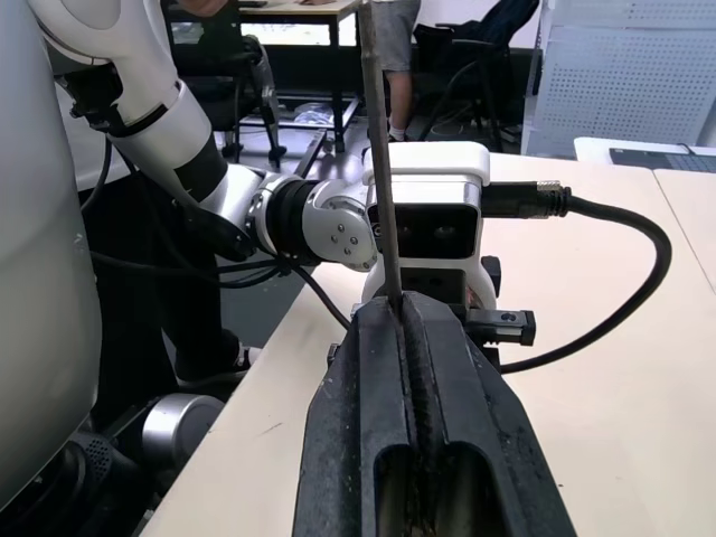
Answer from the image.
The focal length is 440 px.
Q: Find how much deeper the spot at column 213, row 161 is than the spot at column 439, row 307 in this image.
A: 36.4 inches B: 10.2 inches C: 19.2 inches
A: B
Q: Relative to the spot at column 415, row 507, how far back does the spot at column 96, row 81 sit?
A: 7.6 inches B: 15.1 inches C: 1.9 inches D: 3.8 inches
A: A
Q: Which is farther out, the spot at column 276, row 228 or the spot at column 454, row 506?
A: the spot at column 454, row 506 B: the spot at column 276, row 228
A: B
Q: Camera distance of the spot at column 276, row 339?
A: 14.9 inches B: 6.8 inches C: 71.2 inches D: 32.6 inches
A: A
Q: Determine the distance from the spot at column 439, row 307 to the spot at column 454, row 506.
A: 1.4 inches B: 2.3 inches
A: A
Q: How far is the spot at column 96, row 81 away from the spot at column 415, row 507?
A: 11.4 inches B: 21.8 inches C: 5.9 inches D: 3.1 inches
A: A
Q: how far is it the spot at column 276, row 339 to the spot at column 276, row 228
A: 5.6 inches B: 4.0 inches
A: B
